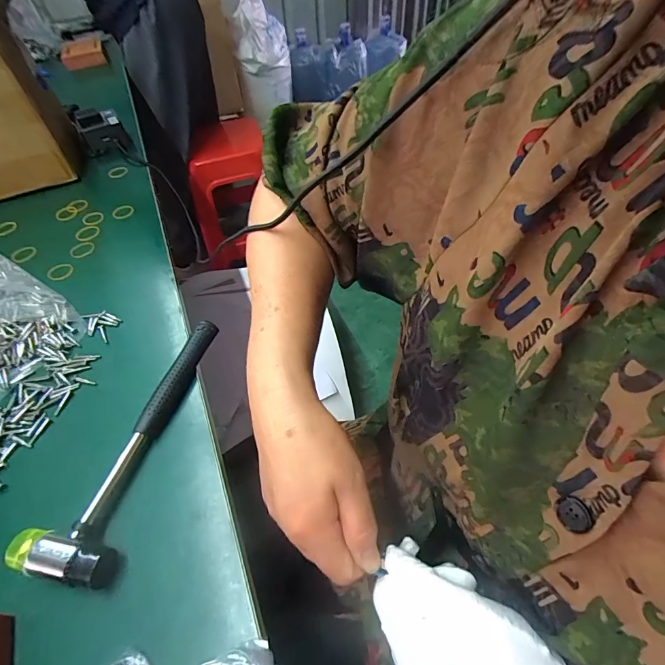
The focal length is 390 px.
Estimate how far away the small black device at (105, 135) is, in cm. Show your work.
Opposite edges: (71, 108), (132, 150)
True size parallel to the image plane ≈ 13.6 cm
Size in pixels = √((132 − 71)² + (150 − 108)²) = 74 px
Distance = focal length × true size / size in pixels = 390 × 13.6 / 74 = 71.7 cm
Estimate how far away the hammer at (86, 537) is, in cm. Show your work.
Opposite edges: (218, 330), (10, 569)
True size parallel to the image plane ≈ 28.3 cm
Size in pixels = √((218 − 10)² + (569 − 330)²) = 317 px
Distance = focal length × true size / size in pixels = 390 × 28.3 / 317 = 34.8 cm
